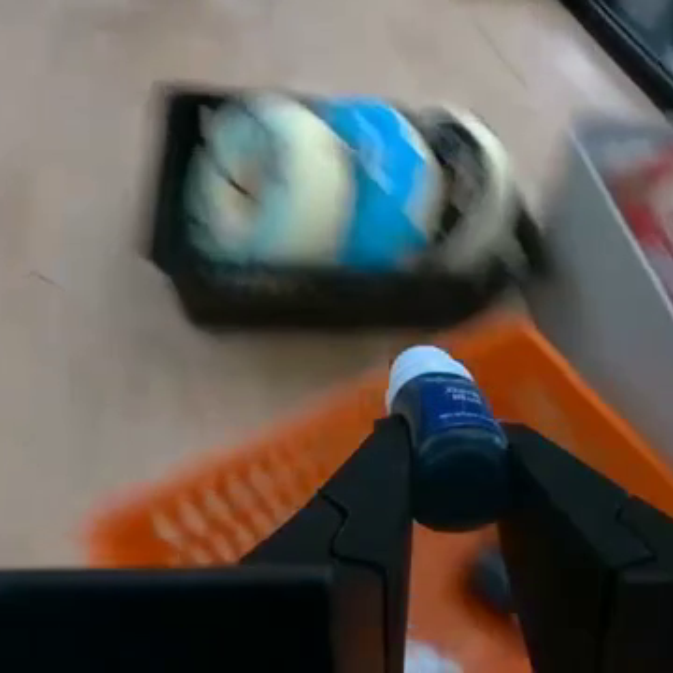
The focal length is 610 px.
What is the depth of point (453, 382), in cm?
10.6
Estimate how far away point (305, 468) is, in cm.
17.6
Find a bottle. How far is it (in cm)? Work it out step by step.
Pixel: (432, 395)
Endpoints: (411, 445), (498, 423)
Span in the image = √((498 − 411)² + (445 − 423)²) = 90 px
Physical span ≈ 1.4 cm
Distance = focal length × physical span ÷ span in the image = 610 × 1.4 ÷ 90 = 9.5 cm
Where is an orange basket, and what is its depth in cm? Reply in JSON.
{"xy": [199, 516], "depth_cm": 15.8}
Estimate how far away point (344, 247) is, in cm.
22.8
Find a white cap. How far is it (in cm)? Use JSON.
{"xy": [419, 361], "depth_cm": 11.7}
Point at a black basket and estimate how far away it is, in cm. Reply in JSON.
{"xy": [236, 296], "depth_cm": 21.9}
